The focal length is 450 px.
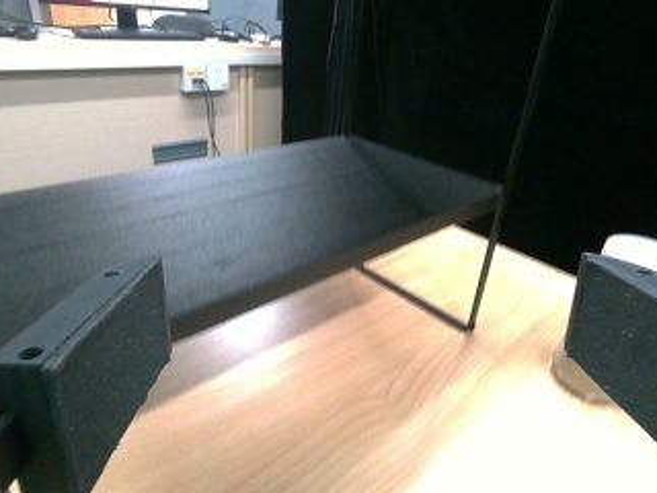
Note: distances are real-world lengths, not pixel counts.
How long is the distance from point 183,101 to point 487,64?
0.951m

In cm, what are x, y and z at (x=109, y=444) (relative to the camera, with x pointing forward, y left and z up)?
(7.0, 3.5, -3.2)

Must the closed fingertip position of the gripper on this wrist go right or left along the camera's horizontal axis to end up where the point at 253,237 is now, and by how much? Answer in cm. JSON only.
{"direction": "left", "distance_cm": 5.0}

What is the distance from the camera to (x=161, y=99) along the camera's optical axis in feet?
4.669

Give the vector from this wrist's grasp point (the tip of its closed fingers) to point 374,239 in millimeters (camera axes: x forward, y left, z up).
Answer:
(154, -20, 11)

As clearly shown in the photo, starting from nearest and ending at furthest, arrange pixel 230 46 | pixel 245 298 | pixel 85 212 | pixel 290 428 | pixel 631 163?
pixel 245 298 < pixel 85 212 < pixel 290 428 < pixel 631 163 < pixel 230 46

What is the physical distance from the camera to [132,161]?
1.455 meters

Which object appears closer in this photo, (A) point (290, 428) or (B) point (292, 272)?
(B) point (292, 272)

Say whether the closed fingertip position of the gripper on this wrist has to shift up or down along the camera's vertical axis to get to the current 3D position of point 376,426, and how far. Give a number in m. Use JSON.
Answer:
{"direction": "down", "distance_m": 0.127}

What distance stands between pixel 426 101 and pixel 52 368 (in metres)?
1.418

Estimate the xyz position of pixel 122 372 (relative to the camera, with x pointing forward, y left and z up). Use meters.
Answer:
(0.074, 0.035, -0.021)

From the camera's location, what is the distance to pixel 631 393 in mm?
79

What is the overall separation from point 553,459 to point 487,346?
12.2 centimetres

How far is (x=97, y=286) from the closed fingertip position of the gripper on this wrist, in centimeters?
6.0

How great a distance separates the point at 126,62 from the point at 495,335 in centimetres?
130.7

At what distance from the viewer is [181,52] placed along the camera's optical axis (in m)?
1.380

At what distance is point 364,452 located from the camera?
310 millimetres

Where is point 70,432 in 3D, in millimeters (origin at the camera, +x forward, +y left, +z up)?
(60, 35, -26)

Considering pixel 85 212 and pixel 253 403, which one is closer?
pixel 85 212

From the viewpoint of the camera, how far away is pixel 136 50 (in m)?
1.291

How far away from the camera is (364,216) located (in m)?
0.291

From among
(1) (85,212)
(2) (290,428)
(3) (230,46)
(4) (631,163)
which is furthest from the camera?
(3) (230,46)

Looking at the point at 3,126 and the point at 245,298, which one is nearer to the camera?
the point at 245,298

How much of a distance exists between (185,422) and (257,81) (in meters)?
1.488

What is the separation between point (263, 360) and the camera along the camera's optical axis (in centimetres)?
38.5

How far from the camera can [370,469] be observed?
11.81 inches

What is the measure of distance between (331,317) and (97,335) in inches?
15.30
